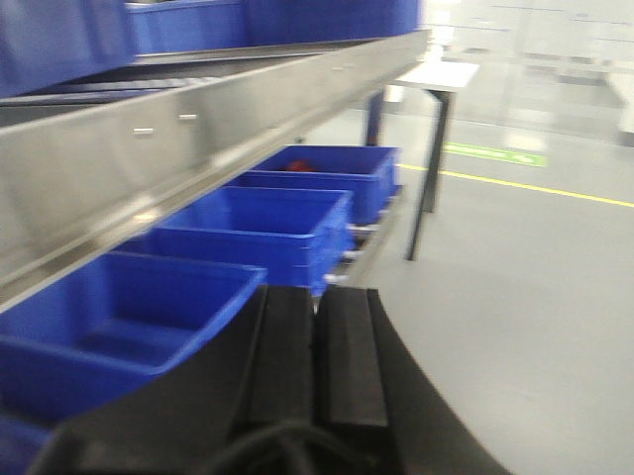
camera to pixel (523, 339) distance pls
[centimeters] It's about 166.9 cm away.
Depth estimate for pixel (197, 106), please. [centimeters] About 45.5 cm from the camera.
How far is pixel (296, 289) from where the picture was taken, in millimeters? About 122 mm from the camera.
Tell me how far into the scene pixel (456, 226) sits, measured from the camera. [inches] Maybe 98.6 in.
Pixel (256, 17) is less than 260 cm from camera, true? yes
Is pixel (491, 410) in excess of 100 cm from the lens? yes
